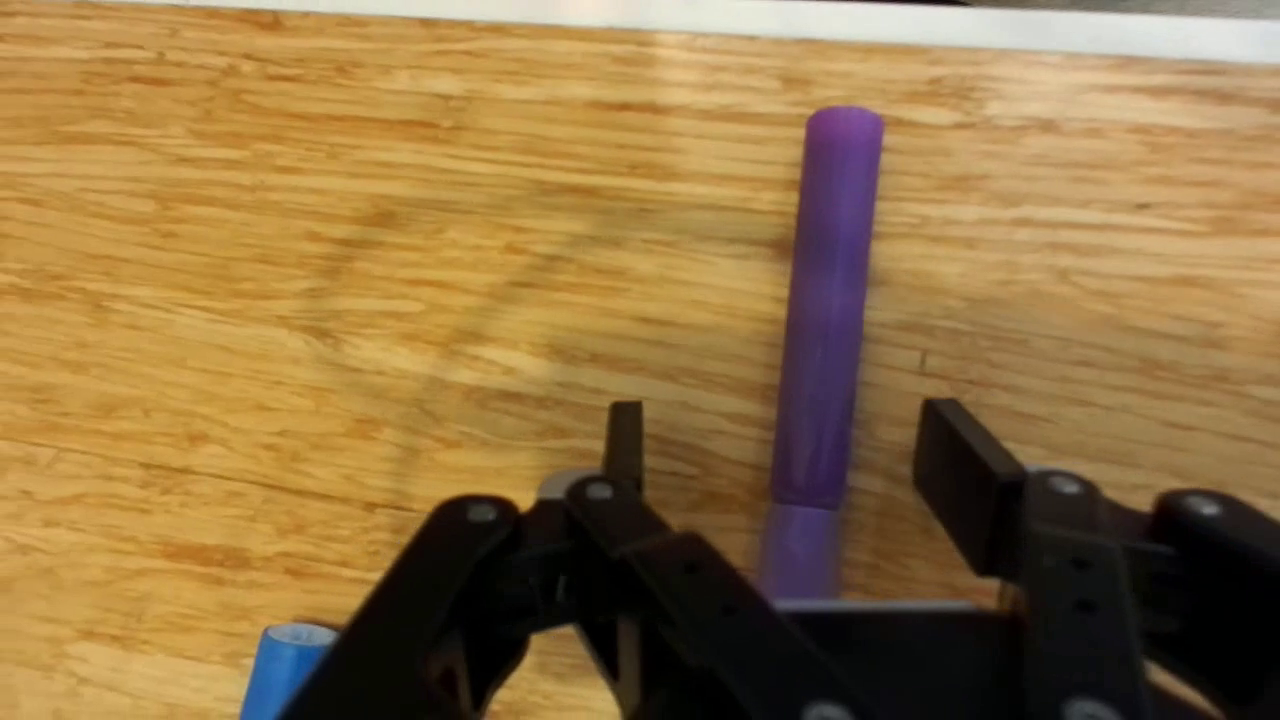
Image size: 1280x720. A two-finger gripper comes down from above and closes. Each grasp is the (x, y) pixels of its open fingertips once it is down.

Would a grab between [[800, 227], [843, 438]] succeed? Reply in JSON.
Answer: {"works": false, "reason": "too_narrow"}

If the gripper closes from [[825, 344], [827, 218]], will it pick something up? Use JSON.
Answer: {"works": false, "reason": "too_narrow"}

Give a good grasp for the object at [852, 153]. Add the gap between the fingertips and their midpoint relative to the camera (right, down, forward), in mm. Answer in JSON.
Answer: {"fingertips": [[713, 314], [936, 346]], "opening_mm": 52, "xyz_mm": [42, -9, 175]}

